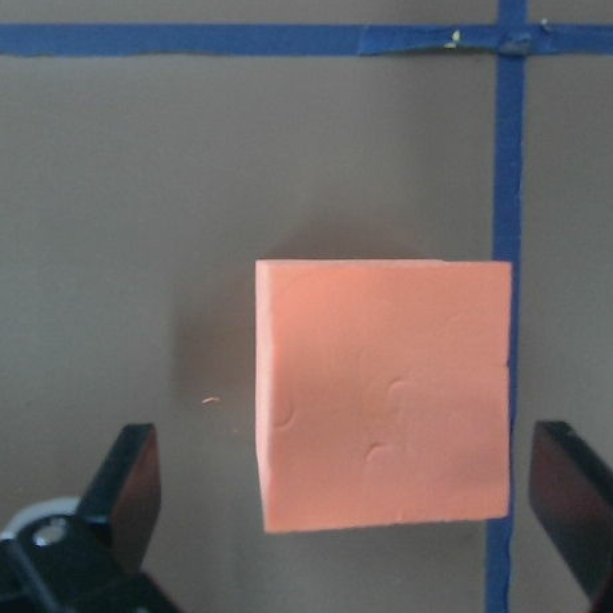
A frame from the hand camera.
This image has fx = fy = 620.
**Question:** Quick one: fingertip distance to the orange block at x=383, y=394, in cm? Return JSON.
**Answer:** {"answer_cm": 2.2}

